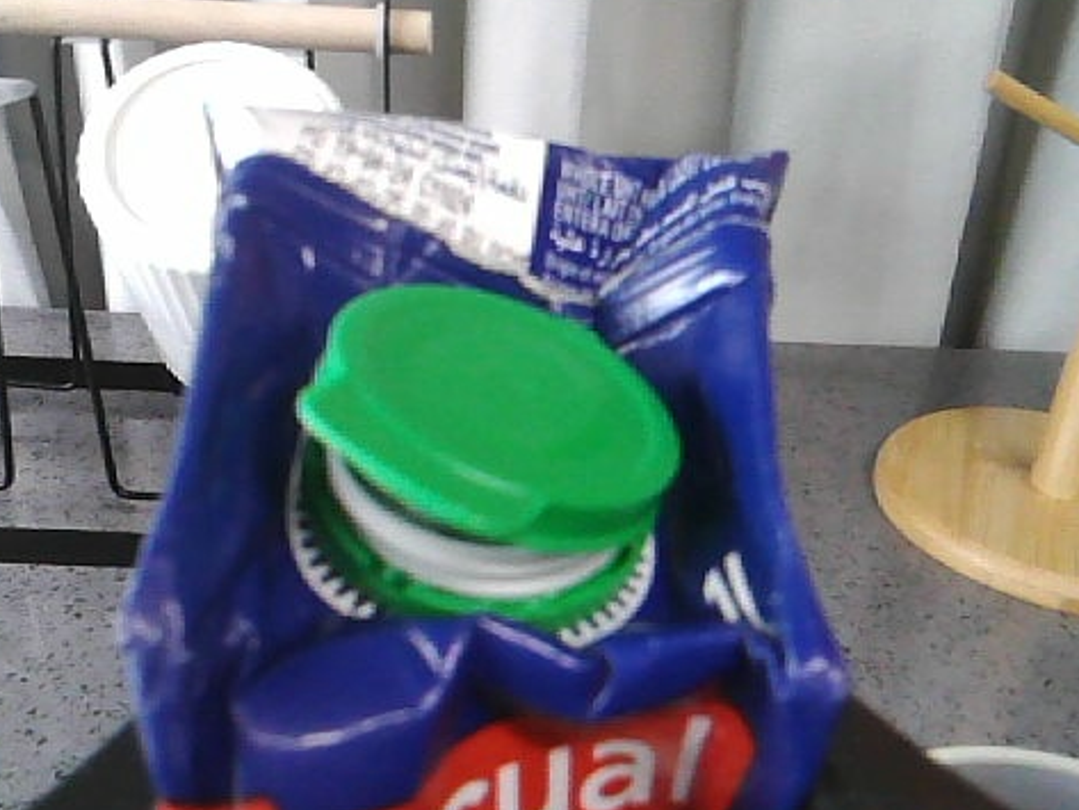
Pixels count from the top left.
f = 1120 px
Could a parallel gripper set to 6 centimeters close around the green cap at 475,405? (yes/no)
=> Yes.
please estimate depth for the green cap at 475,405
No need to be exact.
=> 8 centimeters.
